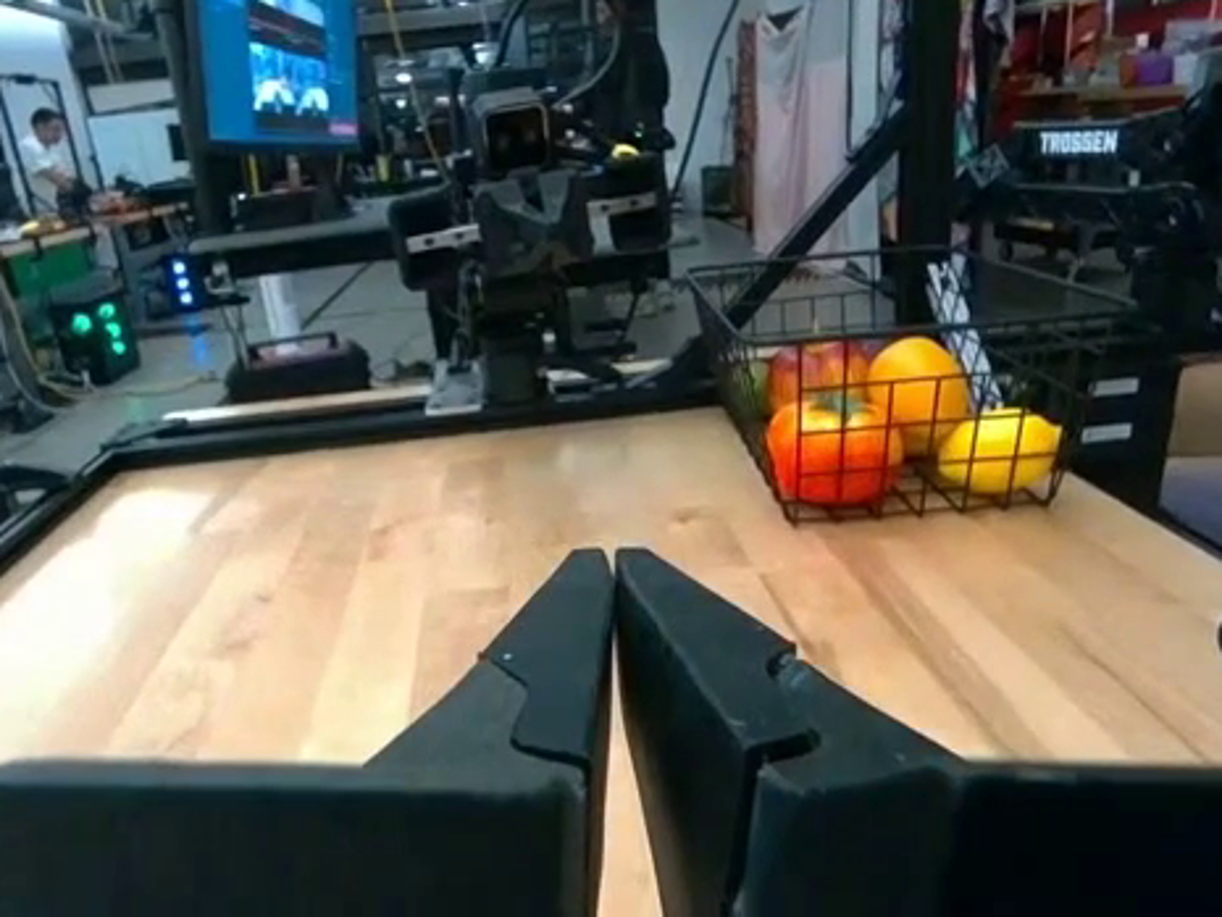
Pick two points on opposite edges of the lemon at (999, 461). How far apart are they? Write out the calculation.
Physical size ≈ 5.0 cm
Opposite edges: (999, 411), (999, 492)
Size in pixels = 492 - 411 = 81 px
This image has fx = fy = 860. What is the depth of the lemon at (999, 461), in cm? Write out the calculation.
Distance from the camera = focal length * physical size / size in pixels = 860 * 5.0 / 81 = 53.1 cm
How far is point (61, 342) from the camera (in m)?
4.67
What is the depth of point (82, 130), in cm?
492.1
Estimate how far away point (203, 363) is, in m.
4.93
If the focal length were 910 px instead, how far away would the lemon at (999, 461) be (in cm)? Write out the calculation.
Distance from the camera = focal length * physical size / size in pixels = 910 * 5.0 / 81 = 56.2 cm
